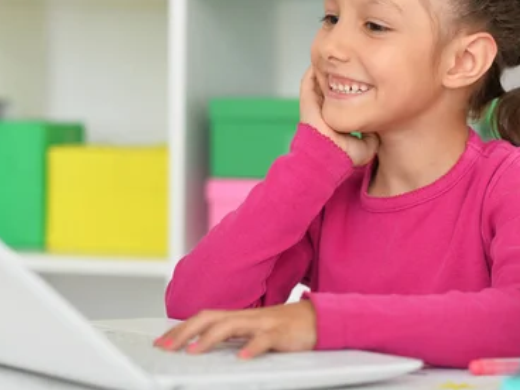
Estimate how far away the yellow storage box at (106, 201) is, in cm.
256.5
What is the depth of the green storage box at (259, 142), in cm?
245.3
